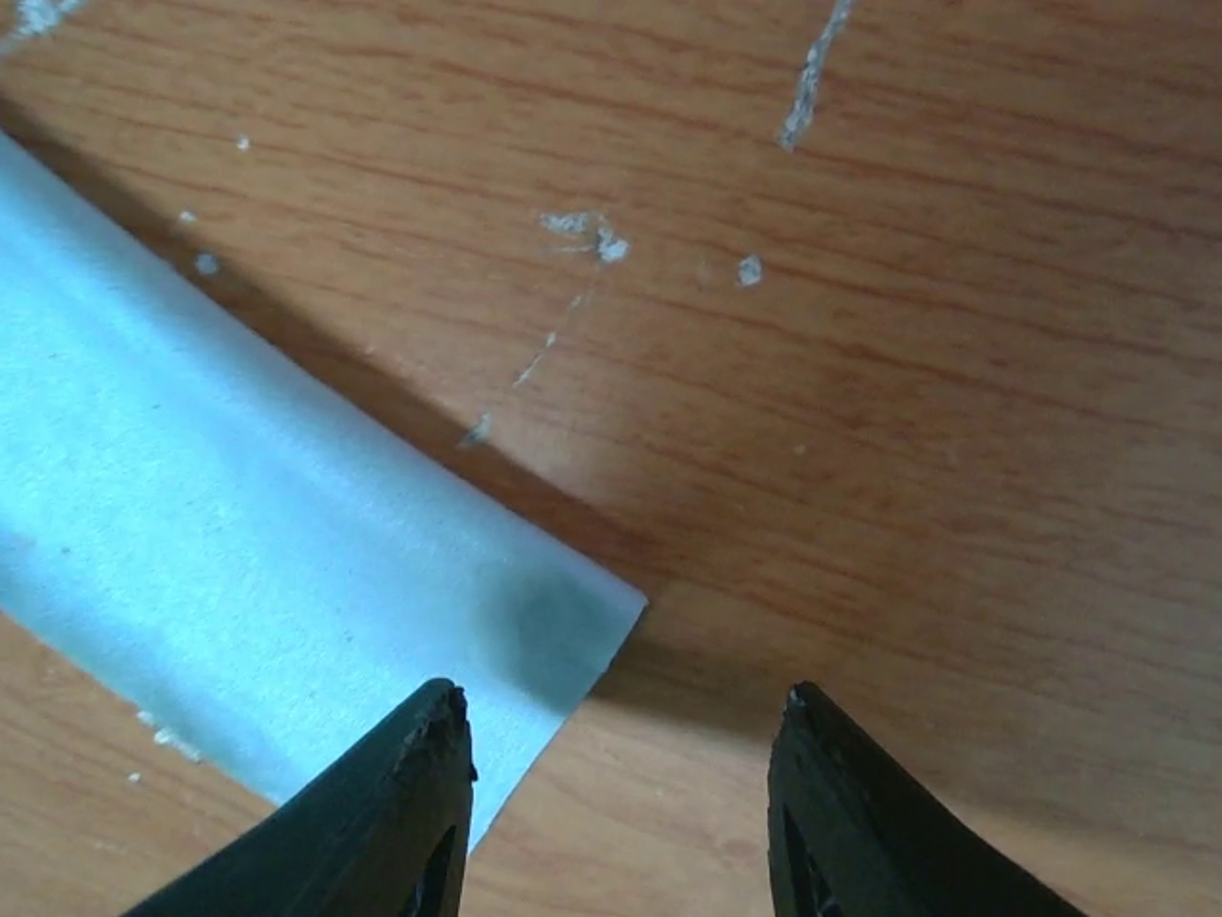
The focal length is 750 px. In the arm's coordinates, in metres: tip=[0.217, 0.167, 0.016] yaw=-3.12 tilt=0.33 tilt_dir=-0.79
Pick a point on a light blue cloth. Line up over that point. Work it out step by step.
Light blue cloth: at (222, 539)
Spot straight below the gripper: (636, 675)
Offset right in the picture ≈ -0.064 m
Offset up in the picture ≈ 0.016 m
Picture right, in the arm's axes = (cos(yaw), sin(yaw)) = (cos(-3.12), sin(-3.12)) = (-1.000, -0.022)
Picture up, in the arm's axes = (-sin(yaw), cos(yaw)) = (0.022, -1.000)
Move = offset right × picture right + offset up × picture up = -0.064 × (-1.000, -0.022) + 0.016 × (0.022, -1.000) = (0.064, -0.015) m
Target = tip + move = (0.217, 0.167) + (0.064, -0.015) = (0.281, 0.152) m
Distance to move = √(0.064² + (-0.015)²) = 0.066 m
Lined up to begin with (within 0.02 m)? 0.066 ≥ 0.02, so no
